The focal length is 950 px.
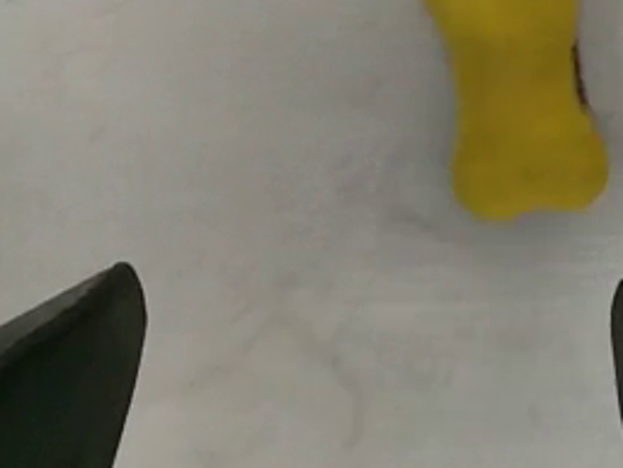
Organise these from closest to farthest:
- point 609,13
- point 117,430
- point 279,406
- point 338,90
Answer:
point 117,430 → point 609,13 → point 338,90 → point 279,406

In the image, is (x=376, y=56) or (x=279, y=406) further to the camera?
(x=279, y=406)

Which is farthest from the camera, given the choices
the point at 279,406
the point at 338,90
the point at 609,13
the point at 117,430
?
the point at 279,406

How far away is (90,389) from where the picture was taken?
131mm

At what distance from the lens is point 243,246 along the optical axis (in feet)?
0.907

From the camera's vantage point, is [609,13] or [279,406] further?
[279,406]

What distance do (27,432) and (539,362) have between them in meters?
0.182

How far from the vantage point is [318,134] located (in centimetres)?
26.3

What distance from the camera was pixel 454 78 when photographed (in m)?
0.237

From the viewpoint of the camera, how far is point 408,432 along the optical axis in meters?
0.280

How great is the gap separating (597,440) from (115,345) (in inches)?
6.80

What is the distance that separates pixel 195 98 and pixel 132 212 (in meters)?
0.039

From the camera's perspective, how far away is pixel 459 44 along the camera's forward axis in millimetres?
232

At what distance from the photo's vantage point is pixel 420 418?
278 millimetres

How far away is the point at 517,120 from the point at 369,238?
0.058m

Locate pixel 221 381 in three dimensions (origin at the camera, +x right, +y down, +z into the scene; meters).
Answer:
(-0.026, 0.044, 0.289)

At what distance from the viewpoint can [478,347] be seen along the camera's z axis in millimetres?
269

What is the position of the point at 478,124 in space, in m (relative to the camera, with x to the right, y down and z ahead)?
(0.042, -0.027, 0.235)

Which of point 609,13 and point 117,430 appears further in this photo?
point 609,13

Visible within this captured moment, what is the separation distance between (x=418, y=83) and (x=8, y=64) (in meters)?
0.117

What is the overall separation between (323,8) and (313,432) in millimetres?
124

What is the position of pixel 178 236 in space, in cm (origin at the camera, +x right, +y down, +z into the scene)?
(-3.8, 0.0, 28.0)

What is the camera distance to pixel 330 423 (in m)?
0.284
